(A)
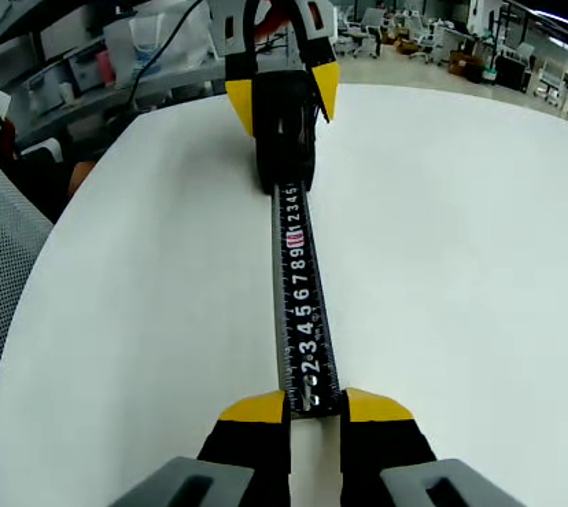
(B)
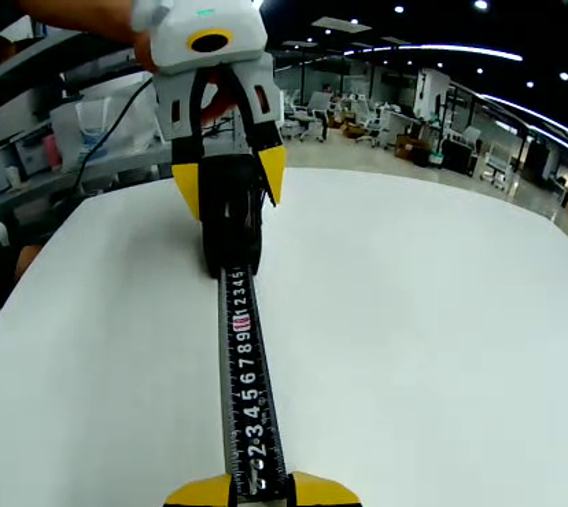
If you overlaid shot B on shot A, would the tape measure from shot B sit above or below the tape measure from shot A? below
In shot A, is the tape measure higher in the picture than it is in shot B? yes
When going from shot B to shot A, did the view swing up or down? down
